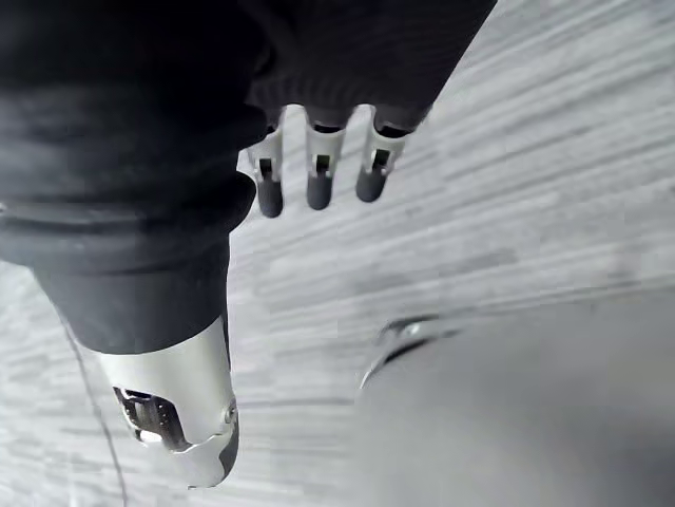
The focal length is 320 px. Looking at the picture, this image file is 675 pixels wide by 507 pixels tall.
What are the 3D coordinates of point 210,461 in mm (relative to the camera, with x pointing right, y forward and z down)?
(-26, 71, 44)

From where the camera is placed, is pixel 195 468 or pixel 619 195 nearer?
pixel 195 468

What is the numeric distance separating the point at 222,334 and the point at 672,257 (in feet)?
1.98

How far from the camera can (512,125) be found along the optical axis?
52.2 centimetres

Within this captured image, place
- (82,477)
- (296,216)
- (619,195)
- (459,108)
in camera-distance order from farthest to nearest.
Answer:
(82,477)
(296,216)
(459,108)
(619,195)

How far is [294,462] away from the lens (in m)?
0.70

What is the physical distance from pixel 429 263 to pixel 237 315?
1.611 feet

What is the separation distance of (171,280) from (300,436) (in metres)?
0.75

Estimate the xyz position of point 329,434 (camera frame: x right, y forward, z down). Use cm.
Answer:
(0.3, 66.2, 35.3)

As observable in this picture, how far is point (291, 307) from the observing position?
0.73 m

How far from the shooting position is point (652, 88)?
437 mm

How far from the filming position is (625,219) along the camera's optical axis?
0.45m

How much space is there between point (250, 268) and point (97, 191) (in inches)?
30.23

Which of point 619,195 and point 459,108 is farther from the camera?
point 459,108

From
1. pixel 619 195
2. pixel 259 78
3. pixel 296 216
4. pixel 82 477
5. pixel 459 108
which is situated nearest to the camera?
pixel 259 78

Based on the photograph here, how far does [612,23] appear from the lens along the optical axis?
1.510 ft

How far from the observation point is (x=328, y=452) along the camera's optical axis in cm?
66.1

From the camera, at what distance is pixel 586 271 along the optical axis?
0.47m

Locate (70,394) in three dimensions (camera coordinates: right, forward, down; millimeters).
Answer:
(-1016, 1251, 514)

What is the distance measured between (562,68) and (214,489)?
1.15 m

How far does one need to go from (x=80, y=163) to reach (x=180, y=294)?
2.4 centimetres

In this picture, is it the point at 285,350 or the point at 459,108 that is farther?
the point at 285,350

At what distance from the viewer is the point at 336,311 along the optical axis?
66.8cm
